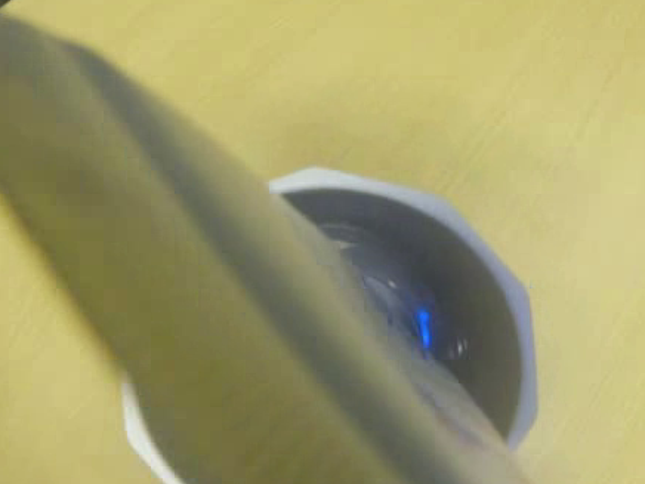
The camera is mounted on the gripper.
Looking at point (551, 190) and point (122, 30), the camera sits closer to point (551, 190).
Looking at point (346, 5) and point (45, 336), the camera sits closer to point (45, 336).
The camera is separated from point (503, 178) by 20.5 cm.
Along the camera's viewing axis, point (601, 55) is 22.6 cm out.
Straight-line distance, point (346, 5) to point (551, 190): 16.8 cm.
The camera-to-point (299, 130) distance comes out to 22.3 cm.
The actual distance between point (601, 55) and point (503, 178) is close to 12.5 cm.
